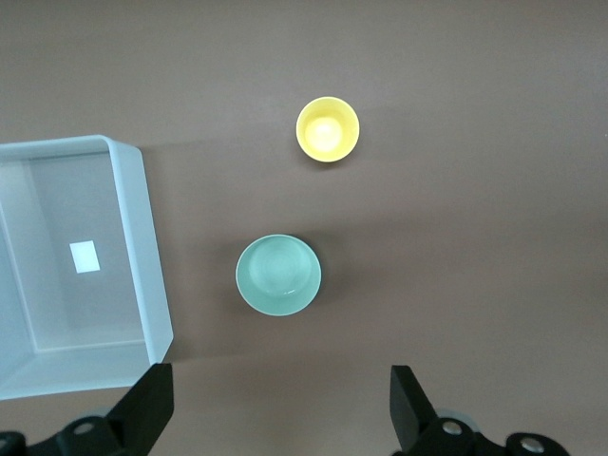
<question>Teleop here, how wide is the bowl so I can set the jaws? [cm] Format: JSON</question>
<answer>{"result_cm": 12.5}</answer>
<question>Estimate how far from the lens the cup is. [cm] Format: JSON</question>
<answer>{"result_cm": 52.4}</answer>
